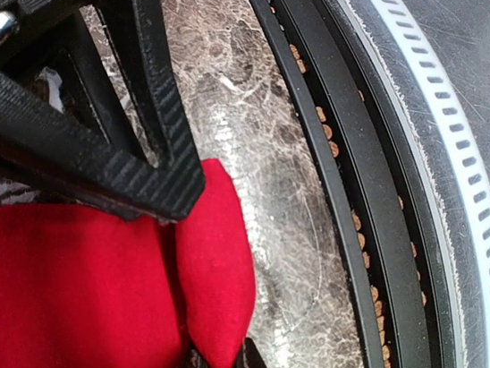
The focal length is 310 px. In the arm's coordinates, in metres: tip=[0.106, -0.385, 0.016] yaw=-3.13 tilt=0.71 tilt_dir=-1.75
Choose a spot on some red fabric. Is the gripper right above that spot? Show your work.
Red fabric: at (65, 303)
Where the gripper would land: (221, 348)
Offset right in the image ≈ -0.051 m
Offset up in the image ≈ 0.014 m
Image right, in the arm's axes = (cos(yaw), sin(yaw)) = (cos(-3.13), sin(-3.13)) = (-1.000, -0.012)
Image up, in the arm's axes = (-sin(yaw), cos(yaw)) = (0.012, -1.000)
Move = offset right * image right + offset up * image up = -0.051 * (-1.000, -0.012) + 0.014 * (0.012, -1.000) = (0.051, -0.013) m
Target = tip + move = (0.106, -0.385) + (0.051, -0.013) = (0.157, -0.398) m
Distance to move = sqrt(0.051^2 + (-0.013)^2) = 0.053 m
Lined up (within 0.02 m)? 0.053 >= 0.02, so no
